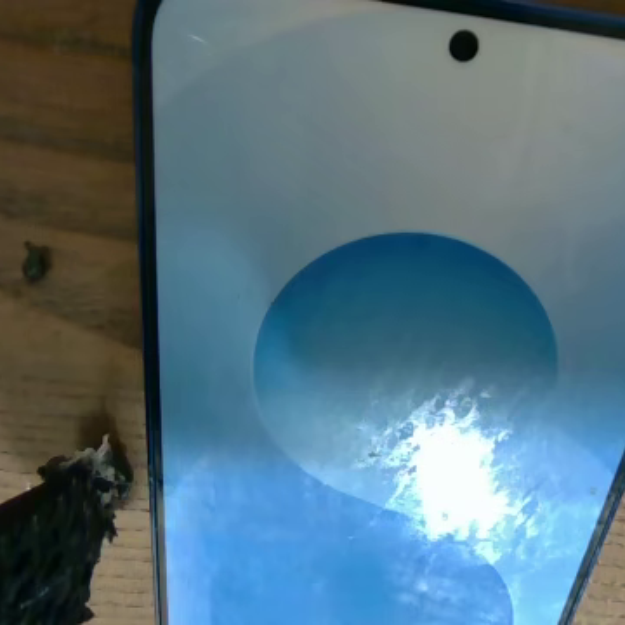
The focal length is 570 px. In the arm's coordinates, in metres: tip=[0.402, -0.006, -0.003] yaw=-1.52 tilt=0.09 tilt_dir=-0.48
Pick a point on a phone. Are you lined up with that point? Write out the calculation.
Phone: at (441, 171)
Going straight down, the gripper lands at: (380, 510)
Error right in the image ≈ 0.007 m
Error up in the image ≈ 0.057 m
Image right, in the arm's axes = (cos(yaw), sin(yaw)) = (cos(-1.52), sin(-1.52)) = (0.051, -0.999)
Image up, in the arm's axes = (-sin(yaw), cos(yaw)) = (0.999, 0.051)
Move = error right · image right + error up · image up = 0.007 · (0.051, -0.999) + 0.057 · (0.999, 0.051) = (0.057, -0.004) m
New position = tip + move = (0.402, -0.006) + (0.057, -0.004) = (0.459, -0.010) m
Length of the move = √(0.057² + (-0.004)²) = 0.057 m
Lined up (within 0.02 m)? 0.057 ≥ 0.02, so no
